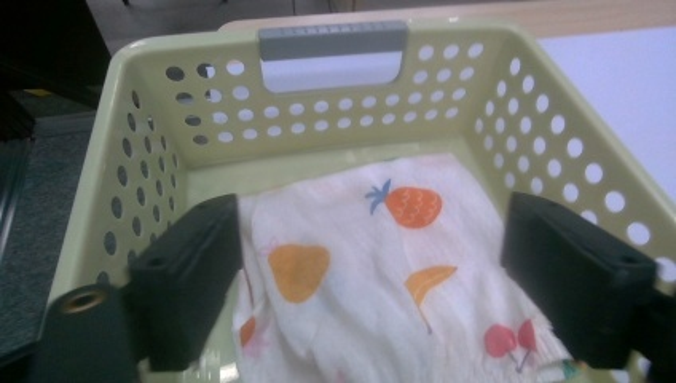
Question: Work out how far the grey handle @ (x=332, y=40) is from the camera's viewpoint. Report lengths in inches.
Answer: Somewhere near 7.0 inches.

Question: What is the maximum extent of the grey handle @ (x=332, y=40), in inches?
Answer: My estimate is 3.0 inches.

